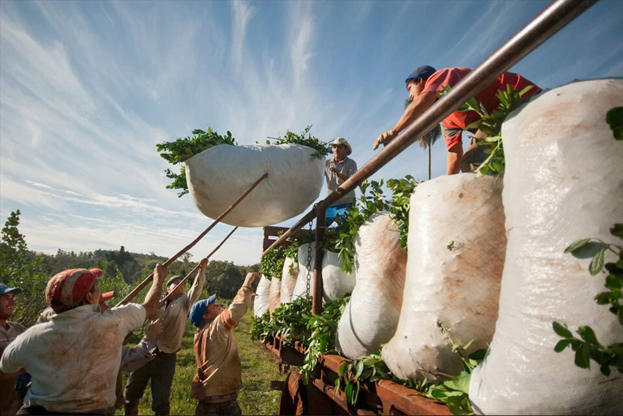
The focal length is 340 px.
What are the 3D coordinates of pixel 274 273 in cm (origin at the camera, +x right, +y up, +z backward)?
(-48, -86, -450)

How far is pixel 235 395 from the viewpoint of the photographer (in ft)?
12.5

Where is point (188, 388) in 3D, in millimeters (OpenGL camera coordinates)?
(-2646, -3880, -7406)

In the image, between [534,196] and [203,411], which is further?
[203,411]

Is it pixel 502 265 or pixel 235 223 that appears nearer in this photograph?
pixel 502 265

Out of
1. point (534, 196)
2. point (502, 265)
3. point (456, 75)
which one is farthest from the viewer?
point (456, 75)

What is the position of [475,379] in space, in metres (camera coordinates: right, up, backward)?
(0.54, -0.57, -1.14)

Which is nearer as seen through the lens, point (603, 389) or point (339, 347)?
point (603, 389)

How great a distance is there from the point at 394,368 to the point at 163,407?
427 centimetres

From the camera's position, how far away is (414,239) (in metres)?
1.55

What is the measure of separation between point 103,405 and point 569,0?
2.99m

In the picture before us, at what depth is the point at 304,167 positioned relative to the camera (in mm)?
3461

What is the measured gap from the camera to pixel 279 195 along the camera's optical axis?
11.1 feet

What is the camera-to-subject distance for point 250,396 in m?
6.89

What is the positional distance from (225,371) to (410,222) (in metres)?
3.03

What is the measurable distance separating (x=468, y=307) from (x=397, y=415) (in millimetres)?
565

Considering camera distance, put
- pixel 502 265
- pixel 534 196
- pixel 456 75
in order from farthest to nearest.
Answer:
1. pixel 456 75
2. pixel 502 265
3. pixel 534 196

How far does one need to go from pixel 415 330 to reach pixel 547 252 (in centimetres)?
61

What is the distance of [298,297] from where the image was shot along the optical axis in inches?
125

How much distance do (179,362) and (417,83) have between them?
10.2m

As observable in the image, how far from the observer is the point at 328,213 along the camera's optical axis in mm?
4070

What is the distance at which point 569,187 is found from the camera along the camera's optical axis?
993 mm

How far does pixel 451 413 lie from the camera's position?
1.17 meters
